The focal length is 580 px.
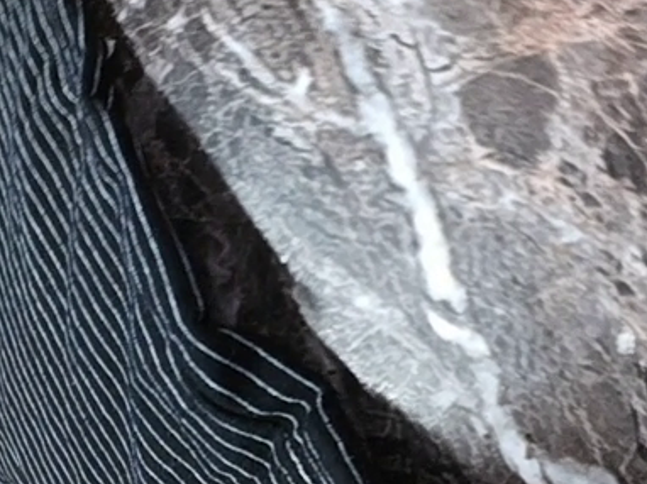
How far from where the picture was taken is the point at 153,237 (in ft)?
0.40

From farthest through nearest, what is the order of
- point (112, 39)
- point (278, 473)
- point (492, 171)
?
point (112, 39) > point (278, 473) > point (492, 171)

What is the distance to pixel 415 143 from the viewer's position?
9.2 cm

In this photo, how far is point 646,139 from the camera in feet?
0.23

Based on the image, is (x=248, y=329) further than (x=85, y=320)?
No

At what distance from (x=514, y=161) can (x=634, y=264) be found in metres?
0.02

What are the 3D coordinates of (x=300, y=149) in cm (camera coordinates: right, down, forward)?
(-0.4, -1.7, 10.4)

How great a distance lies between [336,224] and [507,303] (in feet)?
0.11

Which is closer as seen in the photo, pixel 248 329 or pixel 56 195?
pixel 248 329

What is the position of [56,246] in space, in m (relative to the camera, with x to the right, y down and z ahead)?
(-0.073, 0.001, 0.147)

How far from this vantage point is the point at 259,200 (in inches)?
4.34

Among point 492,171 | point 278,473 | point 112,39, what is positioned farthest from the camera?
point 112,39

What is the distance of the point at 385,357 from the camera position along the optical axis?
0.320 ft

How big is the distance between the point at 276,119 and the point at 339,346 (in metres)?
0.04

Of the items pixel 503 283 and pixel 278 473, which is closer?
pixel 503 283

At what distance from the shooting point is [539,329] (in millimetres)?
82

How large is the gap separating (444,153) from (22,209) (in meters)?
0.13

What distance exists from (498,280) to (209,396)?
0.210 feet

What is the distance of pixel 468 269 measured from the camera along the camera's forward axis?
8.8cm

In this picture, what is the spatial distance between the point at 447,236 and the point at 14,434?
0.17 m

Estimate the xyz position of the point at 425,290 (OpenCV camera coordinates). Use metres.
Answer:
(0.017, 0.008, 0.092)

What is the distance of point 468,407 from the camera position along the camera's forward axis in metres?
0.09

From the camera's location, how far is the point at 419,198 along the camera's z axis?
92 mm
